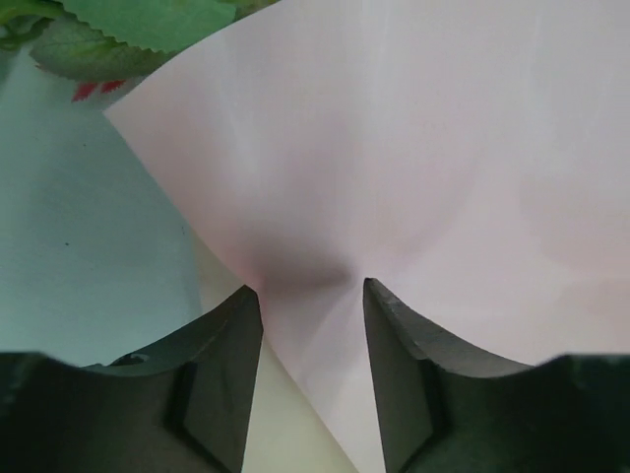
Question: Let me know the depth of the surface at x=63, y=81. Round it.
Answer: The camera is 12 centimeters from the surface at x=63, y=81.

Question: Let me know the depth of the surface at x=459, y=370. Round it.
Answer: The camera is 6 centimeters from the surface at x=459, y=370.

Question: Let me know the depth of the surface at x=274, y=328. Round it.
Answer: The camera is 17 centimeters from the surface at x=274, y=328.

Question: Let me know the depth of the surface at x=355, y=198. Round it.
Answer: The camera is 15 centimeters from the surface at x=355, y=198.

